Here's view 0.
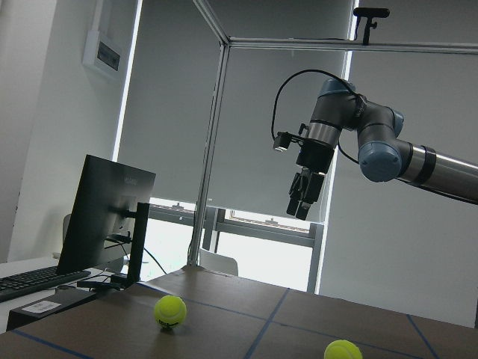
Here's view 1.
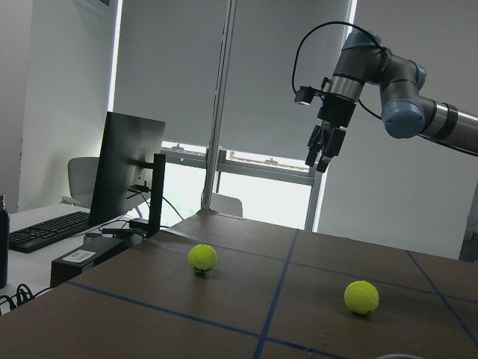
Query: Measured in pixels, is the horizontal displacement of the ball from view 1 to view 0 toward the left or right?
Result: left
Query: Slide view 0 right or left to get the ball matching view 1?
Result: right
